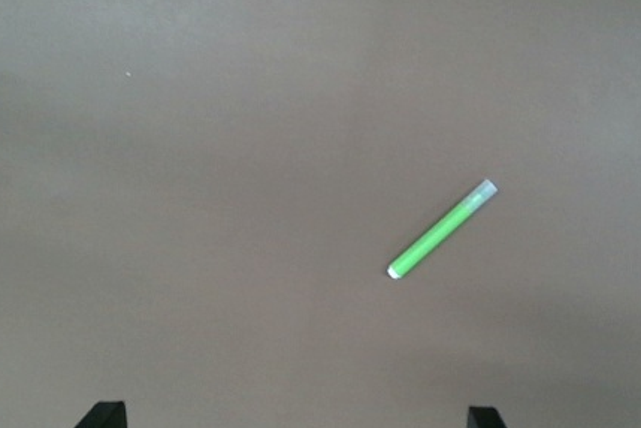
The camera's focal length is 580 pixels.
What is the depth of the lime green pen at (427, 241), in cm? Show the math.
True size: about 13.3 cm
Edge pixels: (390, 275), (492, 184)
Size in the image = sqrt((492 - 390)^2 + (275 - 184)^2) = 137 px
Distance from the camera = focal length * true size / size in the image = 580 * 13.3 / 137 = 56.3 cm
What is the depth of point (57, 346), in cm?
61.1
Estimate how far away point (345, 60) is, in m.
0.55
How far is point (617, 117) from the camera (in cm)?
54.5
